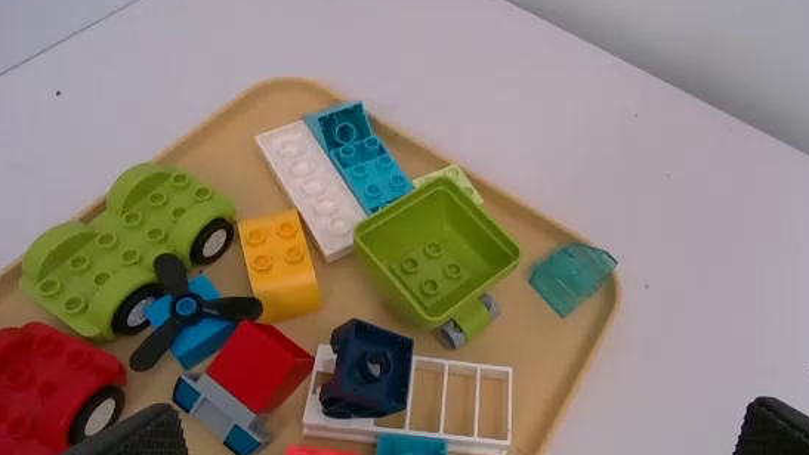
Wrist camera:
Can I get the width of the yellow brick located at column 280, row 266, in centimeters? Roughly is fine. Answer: 3 centimeters
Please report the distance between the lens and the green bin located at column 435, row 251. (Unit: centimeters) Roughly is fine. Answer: 31 centimeters
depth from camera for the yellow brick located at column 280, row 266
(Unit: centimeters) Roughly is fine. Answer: 30 centimeters
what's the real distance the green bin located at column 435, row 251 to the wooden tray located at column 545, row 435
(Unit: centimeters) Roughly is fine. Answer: 11 centimeters
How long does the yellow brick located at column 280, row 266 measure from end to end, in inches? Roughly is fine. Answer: 2 inches
